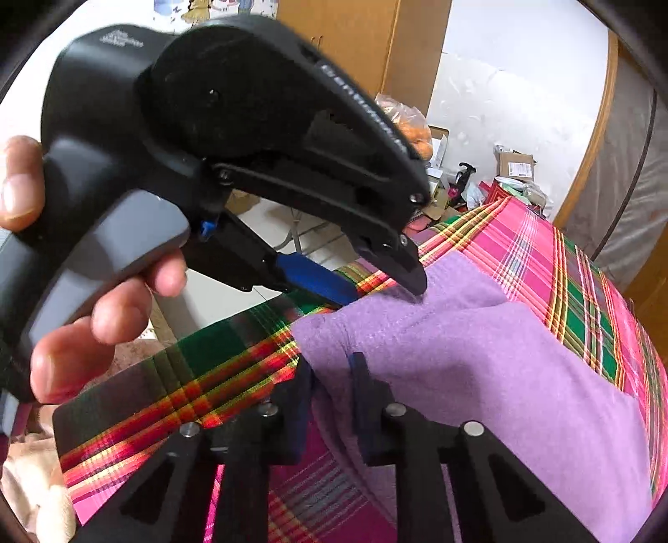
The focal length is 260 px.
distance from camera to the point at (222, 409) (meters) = 0.11
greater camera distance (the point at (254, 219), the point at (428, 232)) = point at (254, 219)
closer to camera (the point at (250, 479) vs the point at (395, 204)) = point at (250, 479)
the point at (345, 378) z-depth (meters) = 0.11
